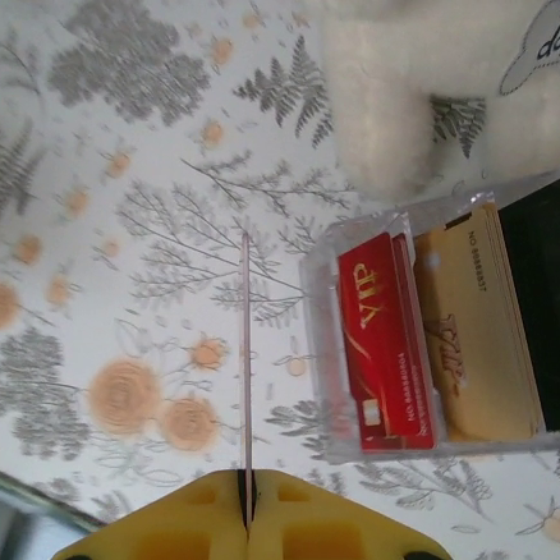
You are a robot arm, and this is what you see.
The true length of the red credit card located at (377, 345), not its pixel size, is 0.084 m.
